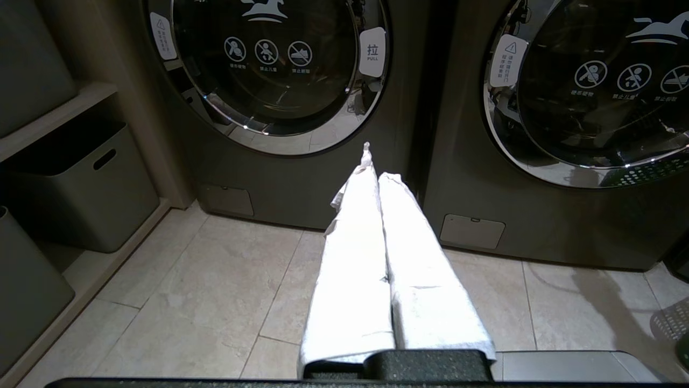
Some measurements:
### the depth at pixel column 464, row 92?
around 75.4 cm

### Tell me how far into the scene pixel column 507, row 248 sits, measured from the camera.
around 100.6 cm

### How far does the camera sit from pixel column 617, row 175?
around 79.0 cm

### Based on this photo, what's the distance between pixel column 56, row 91 and pixel column 617, row 175?
around 131.3 cm

